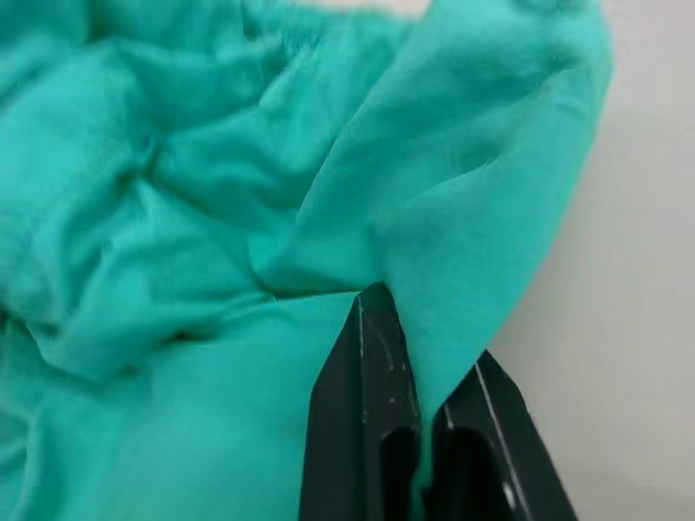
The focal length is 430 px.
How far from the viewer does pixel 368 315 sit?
0.227 ft

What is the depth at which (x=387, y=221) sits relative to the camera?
0.297 ft

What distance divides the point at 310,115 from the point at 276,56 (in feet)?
0.066

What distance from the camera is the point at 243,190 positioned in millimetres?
108

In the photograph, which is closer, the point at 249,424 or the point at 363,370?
the point at 363,370

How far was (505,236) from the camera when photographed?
0.215ft

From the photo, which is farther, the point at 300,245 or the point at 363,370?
the point at 300,245

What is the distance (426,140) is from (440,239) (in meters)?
0.032

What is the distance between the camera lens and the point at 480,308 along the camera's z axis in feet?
0.210

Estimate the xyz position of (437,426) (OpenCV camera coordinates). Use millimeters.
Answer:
(13, 24, 60)

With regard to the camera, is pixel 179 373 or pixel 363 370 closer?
pixel 363 370

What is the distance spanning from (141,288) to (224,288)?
1.9cm

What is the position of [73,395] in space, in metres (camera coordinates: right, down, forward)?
(-0.066, 0.033, 0.101)

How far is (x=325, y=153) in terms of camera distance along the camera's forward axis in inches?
4.20

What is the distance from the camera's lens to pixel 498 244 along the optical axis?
0.065 m

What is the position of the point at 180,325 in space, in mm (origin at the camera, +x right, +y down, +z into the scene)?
(-38, 15, 98)

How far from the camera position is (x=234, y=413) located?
89mm

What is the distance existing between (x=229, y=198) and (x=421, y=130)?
0.164ft

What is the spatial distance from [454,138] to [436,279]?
0.123ft

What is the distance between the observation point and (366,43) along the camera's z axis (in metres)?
0.109

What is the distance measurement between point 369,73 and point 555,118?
5.1cm
